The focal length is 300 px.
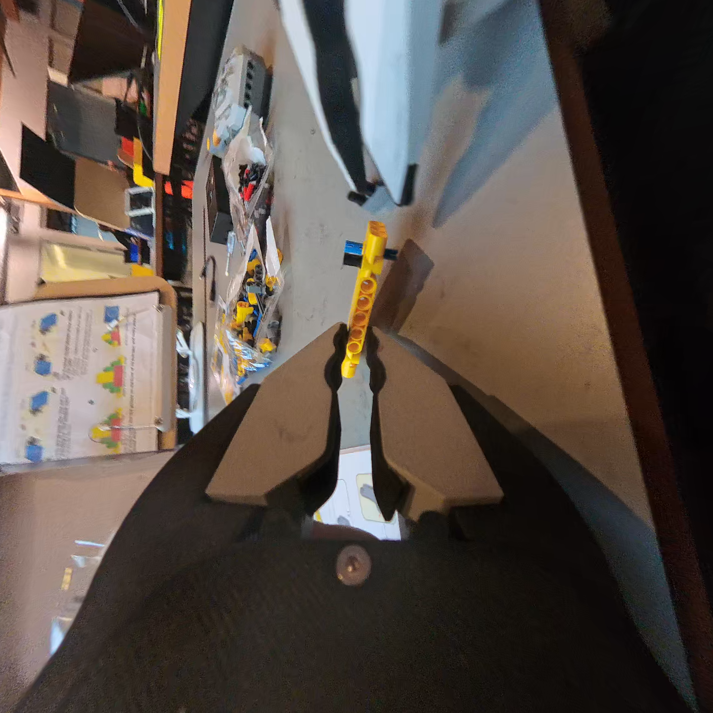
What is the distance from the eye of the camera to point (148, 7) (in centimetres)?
60.1

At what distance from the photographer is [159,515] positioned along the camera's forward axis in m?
0.061

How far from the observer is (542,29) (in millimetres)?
95

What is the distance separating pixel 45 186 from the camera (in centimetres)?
140.0

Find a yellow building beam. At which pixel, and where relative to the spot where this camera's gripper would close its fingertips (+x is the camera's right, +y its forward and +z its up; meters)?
(362, 305), offset (0.003, -0.020, 0.008)

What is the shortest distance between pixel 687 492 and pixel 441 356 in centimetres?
7.5

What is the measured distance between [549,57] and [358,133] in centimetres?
6.8

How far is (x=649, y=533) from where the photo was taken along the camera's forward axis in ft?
0.237

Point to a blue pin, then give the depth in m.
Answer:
[353, 247], 0.127 m

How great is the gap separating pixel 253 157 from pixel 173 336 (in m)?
0.352

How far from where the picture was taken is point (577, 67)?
3.57 inches

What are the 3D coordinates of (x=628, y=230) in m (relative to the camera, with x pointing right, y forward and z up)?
(0.073, 0.080, 0.034)

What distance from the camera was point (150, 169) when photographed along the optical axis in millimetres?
1732

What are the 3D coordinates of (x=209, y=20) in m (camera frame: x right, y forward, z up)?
(-0.233, 0.475, 0.534)

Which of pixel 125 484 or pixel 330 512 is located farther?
pixel 125 484

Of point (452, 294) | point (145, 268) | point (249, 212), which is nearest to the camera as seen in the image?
point (452, 294)

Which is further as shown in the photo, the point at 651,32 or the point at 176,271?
the point at 176,271

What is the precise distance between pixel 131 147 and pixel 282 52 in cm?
498.2

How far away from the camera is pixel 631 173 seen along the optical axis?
0.260ft
